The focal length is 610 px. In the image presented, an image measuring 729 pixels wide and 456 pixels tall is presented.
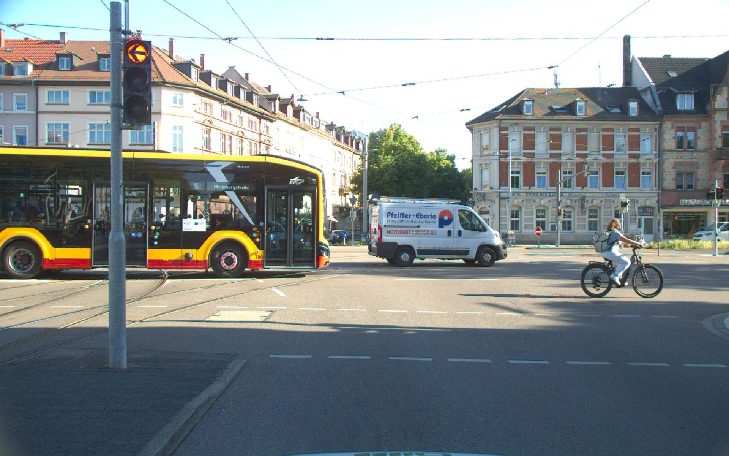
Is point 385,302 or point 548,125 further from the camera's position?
point 548,125

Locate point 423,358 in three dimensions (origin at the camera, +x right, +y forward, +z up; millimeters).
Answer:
(602, 7013, -1458)

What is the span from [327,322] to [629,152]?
55.5m

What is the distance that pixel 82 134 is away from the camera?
57.0m

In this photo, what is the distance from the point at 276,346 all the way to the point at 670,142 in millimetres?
59432

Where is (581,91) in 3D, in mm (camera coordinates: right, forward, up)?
(21441, 62429, 12869)

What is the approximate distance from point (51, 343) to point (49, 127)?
188ft

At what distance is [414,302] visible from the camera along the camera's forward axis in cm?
1194

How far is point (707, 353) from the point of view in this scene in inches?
300

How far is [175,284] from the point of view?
1492 cm

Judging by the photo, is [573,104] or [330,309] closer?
[330,309]

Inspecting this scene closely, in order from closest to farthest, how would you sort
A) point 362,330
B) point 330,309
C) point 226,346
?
point 226,346 < point 362,330 < point 330,309

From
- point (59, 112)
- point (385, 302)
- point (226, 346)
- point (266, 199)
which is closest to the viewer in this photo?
point (226, 346)

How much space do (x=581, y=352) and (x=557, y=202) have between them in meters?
47.4

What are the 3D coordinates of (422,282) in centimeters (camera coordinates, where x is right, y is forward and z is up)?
(134, 1578, -144)

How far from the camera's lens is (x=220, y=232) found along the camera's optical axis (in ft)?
53.8

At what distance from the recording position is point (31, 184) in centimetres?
1742

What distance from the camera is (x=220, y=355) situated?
691 centimetres

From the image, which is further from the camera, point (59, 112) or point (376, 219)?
point (59, 112)

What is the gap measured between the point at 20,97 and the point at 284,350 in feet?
198

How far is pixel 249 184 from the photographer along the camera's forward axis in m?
16.5

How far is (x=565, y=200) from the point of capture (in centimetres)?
5796

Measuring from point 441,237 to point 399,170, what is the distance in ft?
157
